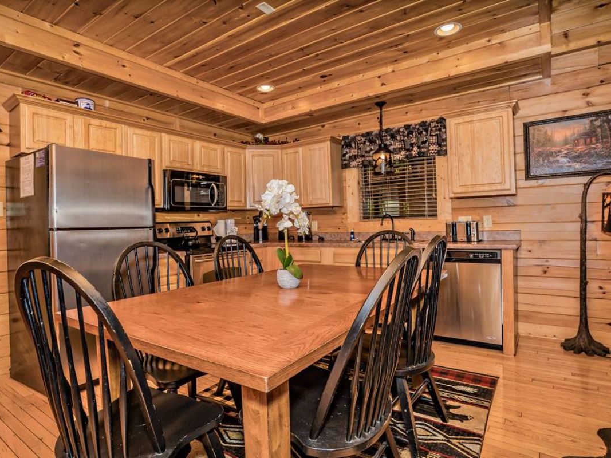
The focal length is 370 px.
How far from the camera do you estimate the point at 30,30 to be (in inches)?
99.0

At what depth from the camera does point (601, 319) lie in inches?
121

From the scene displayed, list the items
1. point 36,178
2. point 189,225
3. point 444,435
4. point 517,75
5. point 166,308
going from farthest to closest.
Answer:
point 189,225 > point 517,75 > point 36,178 > point 444,435 > point 166,308

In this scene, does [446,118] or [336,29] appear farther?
[446,118]

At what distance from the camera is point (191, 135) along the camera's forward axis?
12.8 ft

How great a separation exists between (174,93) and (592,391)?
13.0 ft

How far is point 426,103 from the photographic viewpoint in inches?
154

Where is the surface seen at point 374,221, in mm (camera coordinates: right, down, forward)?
(802, -83, 4273)

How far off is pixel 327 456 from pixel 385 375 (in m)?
0.29

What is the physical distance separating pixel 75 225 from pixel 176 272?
88 centimetres

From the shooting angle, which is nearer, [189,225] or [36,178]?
[36,178]

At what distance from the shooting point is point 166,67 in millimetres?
3352

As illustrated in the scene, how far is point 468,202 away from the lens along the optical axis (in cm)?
366

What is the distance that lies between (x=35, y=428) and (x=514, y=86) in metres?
4.48

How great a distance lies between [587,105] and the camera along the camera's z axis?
10.2 ft

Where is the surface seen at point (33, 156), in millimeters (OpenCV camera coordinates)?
(-1920, -511, 2568)

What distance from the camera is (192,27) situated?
2.71m

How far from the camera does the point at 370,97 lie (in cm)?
365

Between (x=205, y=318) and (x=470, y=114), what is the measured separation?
312 cm

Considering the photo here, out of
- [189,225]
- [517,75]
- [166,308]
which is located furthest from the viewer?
[189,225]

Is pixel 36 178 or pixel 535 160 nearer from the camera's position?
pixel 36 178

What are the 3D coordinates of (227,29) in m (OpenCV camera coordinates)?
(-0.59, -1.52, 2.77)
